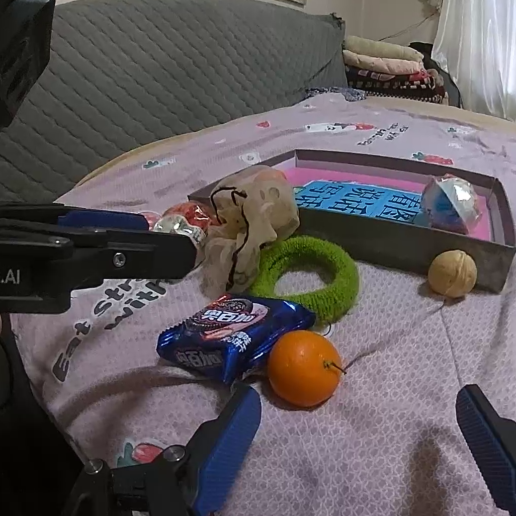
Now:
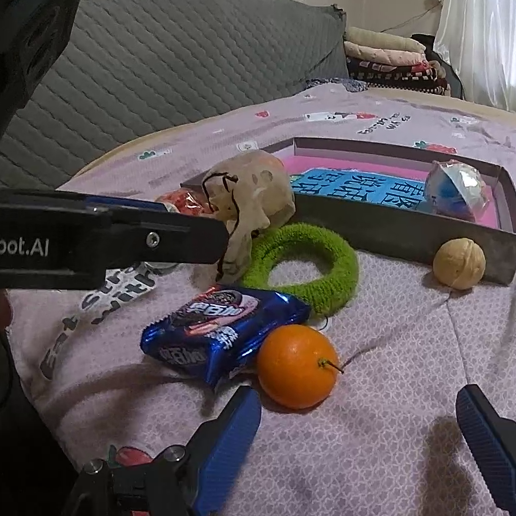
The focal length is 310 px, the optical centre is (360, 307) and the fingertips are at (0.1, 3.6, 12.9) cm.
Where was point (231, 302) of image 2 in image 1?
[242, 309]
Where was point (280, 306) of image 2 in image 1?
[288, 313]
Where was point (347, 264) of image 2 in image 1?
[348, 275]
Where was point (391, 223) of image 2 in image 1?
[389, 236]
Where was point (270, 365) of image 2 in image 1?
[280, 367]
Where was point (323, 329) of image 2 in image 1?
[327, 335]
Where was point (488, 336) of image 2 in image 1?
[478, 341]
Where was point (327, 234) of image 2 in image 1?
[329, 246]
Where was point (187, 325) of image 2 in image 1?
[203, 330]
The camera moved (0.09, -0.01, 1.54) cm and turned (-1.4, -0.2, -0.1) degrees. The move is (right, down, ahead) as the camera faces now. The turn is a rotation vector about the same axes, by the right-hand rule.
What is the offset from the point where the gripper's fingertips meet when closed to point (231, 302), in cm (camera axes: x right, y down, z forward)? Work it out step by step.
In image 1: (242, 309)
Lens distortion: too large to triangulate
Depth ≈ 14.7 cm
Right of the camera ≈ -6.6 cm
Down from the camera ≈ -0.3 cm
Offset = (right, down, depth) - fingertips = (-6.6, -0.3, 14.7) - (0.1, 3.6, 12.9) = (-6.7, -3.9, 1.8) cm
Would the fingertips close on that exact spot? no
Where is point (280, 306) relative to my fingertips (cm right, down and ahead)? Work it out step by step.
In image 1: (288, 313)
Lens distortion: small
Corrected for the turn = (288, 313) rotated by (1.4, 0.2, 0.1) degrees = (289, 305)
Disparity in x = 289 - 280 = 9 px, too small to triangulate
Depth ≈ 14.5 cm
Right of the camera ≈ -3.9 cm
Down from the camera ≈ 0.0 cm
Offset = (right, down, depth) - fingertips = (-3.9, 0.0, 14.5) - (0.1, 3.6, 12.9) = (-4.0, -3.6, 1.6) cm
Would the fingertips close on that exact spot? no
